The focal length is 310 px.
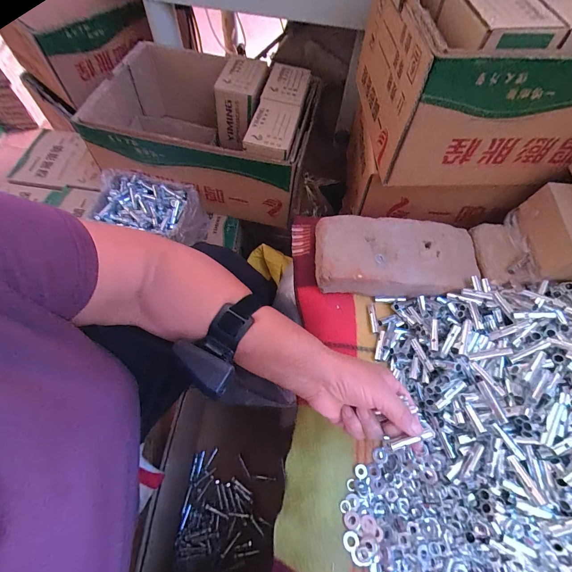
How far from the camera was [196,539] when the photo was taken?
658 millimetres

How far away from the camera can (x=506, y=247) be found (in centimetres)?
44.8

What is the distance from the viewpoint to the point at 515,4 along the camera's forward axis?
314mm

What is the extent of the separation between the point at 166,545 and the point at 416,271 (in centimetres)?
80.8

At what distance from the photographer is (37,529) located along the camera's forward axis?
21.6 cm

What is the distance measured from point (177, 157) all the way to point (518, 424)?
2.057 ft

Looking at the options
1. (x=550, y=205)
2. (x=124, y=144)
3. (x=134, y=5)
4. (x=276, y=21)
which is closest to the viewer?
(x=550, y=205)

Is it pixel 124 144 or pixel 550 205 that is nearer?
pixel 550 205

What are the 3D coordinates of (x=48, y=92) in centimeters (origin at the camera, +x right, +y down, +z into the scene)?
(-66.2, -54.0, 85.7)

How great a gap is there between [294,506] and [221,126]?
2.194 ft

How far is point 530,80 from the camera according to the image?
326 millimetres

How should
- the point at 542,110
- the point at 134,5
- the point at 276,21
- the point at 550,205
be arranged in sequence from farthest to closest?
the point at 134,5
the point at 276,21
the point at 550,205
the point at 542,110

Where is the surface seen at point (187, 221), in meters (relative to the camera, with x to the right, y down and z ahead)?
(-0.190, -0.124, 0.590)

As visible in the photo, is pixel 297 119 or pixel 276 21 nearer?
pixel 297 119

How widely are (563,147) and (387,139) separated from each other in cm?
22.4

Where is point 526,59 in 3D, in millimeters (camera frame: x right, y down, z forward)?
(240, -227, 307)

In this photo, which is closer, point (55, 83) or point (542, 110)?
point (542, 110)

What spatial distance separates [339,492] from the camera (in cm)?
34.3

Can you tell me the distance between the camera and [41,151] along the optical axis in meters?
0.74

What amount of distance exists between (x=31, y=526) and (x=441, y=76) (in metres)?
0.52

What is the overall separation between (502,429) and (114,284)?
42.8 cm

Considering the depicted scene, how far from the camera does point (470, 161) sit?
421 mm

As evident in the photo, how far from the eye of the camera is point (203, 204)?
0.66 m
